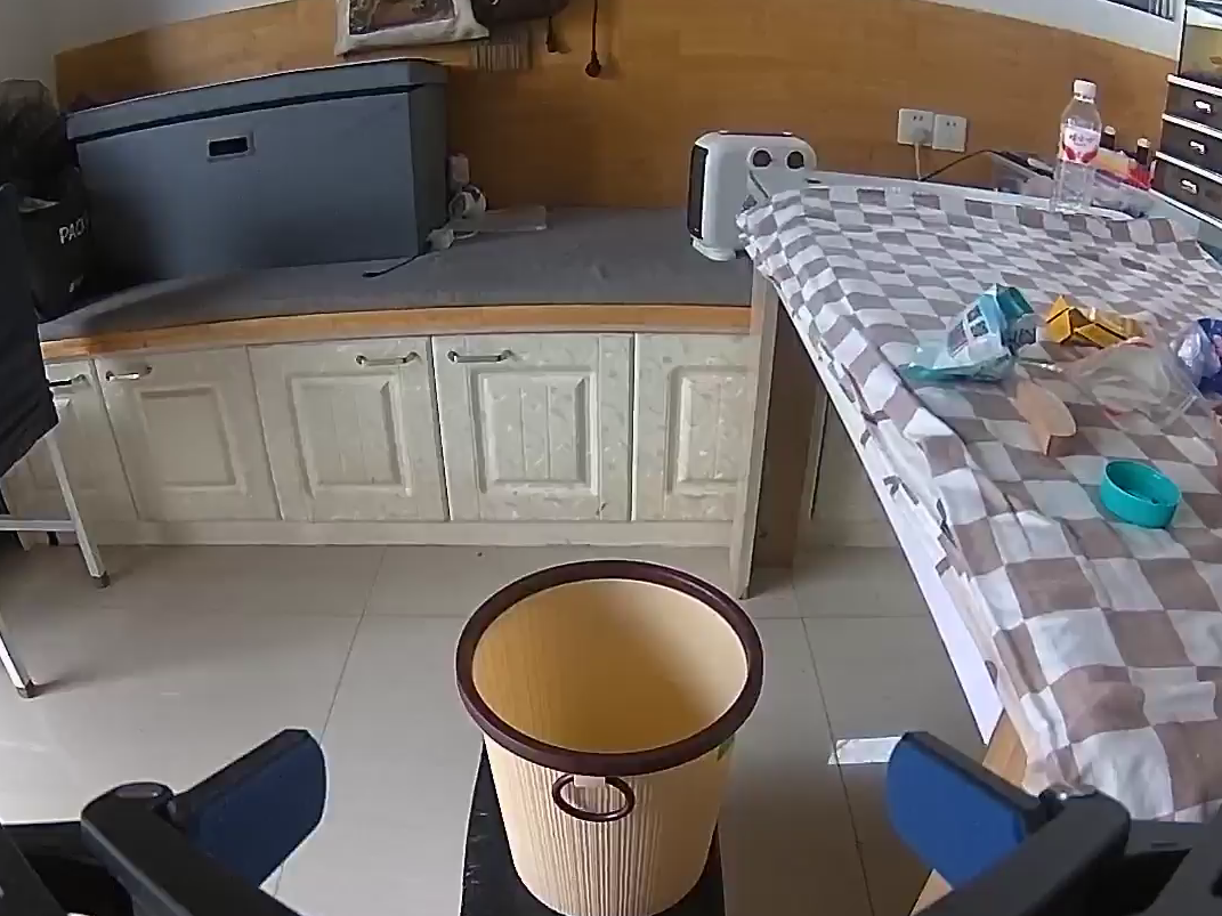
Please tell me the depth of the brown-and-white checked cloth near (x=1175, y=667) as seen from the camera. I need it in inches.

12.2 inches

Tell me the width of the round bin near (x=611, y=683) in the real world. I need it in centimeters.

22.2 centimeters

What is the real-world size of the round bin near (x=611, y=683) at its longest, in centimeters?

32.7 centimeters

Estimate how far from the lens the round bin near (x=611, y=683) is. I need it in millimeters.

838 millimeters

